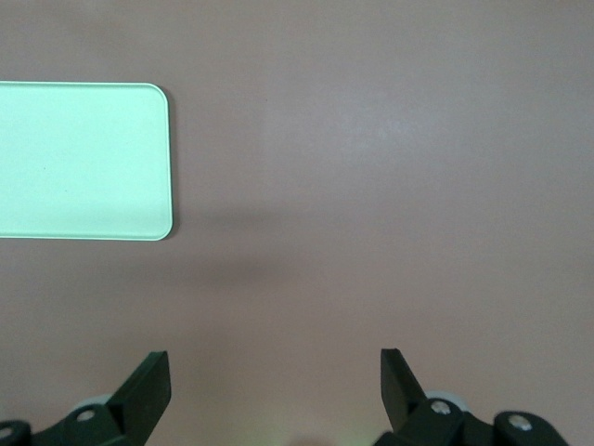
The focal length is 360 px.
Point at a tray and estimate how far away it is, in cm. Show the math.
Position in the image: (85, 167)
Opposite edges: (86, 83), (86, 238)
Span in the image = 238 - 83 = 155 px
True span: about 26.6 cm
Distance = focal length * true span / span in the image = 360 * 26.6 / 155 = 61.8 cm
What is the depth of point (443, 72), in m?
0.582
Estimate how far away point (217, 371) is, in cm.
67.9
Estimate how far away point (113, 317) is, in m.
0.666
